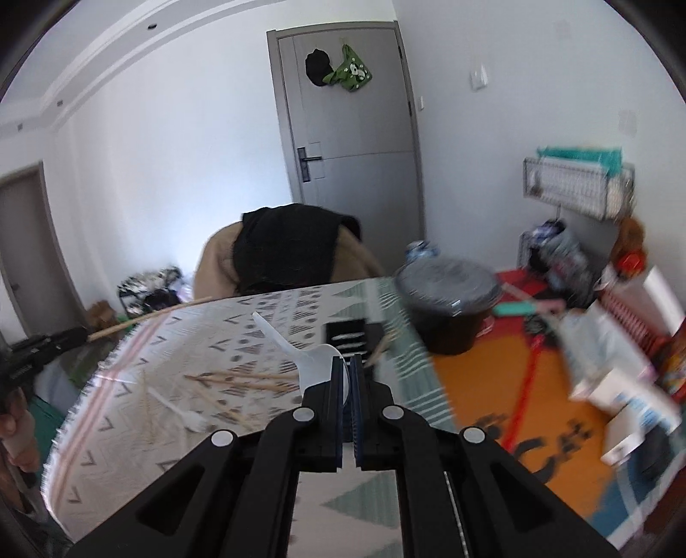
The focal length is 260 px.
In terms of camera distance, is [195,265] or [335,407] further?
[195,265]

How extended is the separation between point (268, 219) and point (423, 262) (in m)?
0.445

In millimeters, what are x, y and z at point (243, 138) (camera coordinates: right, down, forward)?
(-649, -1024, 1424)

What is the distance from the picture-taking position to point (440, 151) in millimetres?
1228

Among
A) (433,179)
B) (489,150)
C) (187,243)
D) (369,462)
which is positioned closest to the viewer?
(369,462)

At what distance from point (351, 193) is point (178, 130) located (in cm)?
135.2

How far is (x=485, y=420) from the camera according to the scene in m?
0.266

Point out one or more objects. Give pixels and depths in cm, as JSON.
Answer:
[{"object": "orange mat", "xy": [536, 408], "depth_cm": 25.5}, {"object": "white fork", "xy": [186, 416], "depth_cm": 29.7}, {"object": "dark lidded bin", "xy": [450, 296], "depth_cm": 32.5}, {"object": "white plastic spoon", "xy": [300, 356], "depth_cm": 15.7}]

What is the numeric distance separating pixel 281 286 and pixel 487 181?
2.930 feet

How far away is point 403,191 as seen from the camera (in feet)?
5.505

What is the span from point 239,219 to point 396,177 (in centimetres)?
111.7

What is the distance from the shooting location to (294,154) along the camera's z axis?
1.506 meters

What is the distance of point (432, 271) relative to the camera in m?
0.396

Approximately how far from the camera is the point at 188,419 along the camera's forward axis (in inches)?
11.53

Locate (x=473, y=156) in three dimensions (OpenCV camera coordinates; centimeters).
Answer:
(56.6, -59.5, 92.2)

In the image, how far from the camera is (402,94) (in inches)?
52.55

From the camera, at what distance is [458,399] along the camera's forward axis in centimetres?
30.4

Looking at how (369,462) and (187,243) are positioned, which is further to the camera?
(187,243)
